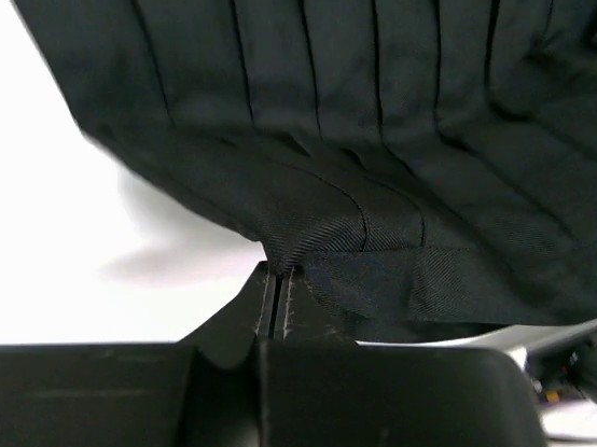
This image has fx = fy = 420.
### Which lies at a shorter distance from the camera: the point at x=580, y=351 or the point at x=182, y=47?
The point at x=182, y=47

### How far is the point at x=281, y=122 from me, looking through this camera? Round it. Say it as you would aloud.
Twenty-eight centimetres

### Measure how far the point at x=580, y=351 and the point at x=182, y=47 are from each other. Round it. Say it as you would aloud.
Fifty-six centimetres

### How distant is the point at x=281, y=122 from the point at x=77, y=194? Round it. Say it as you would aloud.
Thirteen centimetres

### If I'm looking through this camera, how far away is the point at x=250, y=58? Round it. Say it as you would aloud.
Twenty-five centimetres

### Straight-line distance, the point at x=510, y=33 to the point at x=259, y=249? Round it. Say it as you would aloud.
Twenty-five centimetres

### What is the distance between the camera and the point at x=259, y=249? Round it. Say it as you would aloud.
Thirty-one centimetres

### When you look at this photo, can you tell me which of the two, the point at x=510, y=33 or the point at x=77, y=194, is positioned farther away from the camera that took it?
The point at x=510, y=33

